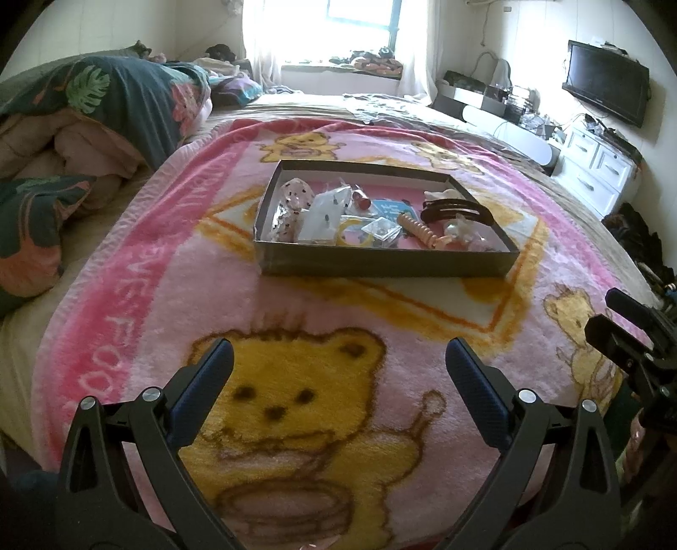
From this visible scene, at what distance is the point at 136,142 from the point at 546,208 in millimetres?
898

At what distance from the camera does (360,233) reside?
270 mm

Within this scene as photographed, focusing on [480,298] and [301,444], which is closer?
[301,444]

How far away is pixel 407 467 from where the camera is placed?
13.3 centimetres

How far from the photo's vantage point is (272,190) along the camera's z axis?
0.33 meters

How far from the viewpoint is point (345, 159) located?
0.50 metres

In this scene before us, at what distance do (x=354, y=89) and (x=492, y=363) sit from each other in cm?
296.5

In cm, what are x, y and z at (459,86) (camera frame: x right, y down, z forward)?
(134.4, -202.5, 212.2)

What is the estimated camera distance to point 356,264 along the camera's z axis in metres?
0.24

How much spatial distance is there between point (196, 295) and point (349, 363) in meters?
0.15

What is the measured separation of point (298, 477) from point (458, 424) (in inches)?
4.64

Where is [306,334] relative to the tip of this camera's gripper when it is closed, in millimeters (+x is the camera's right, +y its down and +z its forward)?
(-25, 17, 72)

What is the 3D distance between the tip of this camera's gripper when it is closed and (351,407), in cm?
6.6

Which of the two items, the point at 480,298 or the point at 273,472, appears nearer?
the point at 273,472

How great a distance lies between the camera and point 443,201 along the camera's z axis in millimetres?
323

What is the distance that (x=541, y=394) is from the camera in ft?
0.55

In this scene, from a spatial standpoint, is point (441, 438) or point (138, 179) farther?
point (138, 179)

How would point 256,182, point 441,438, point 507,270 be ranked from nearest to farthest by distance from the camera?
point 441,438, point 507,270, point 256,182

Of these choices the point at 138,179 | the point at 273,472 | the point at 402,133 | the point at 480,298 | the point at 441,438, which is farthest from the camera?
the point at 402,133

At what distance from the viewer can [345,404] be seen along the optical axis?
0.16 metres

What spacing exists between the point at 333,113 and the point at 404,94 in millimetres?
2067

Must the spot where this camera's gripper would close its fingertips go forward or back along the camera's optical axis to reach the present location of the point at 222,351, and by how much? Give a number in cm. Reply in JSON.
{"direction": "back", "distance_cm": 3.2}

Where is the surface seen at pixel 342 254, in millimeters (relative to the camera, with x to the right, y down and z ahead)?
(4, -14, 235)

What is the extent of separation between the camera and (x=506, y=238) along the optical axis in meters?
0.29

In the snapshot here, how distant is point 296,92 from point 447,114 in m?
1.56

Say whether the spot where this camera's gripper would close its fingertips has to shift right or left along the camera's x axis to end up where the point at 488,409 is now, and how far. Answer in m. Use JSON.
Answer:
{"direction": "right", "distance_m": 0.051}

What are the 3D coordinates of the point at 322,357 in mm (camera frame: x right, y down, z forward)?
(-12, 66, 189)
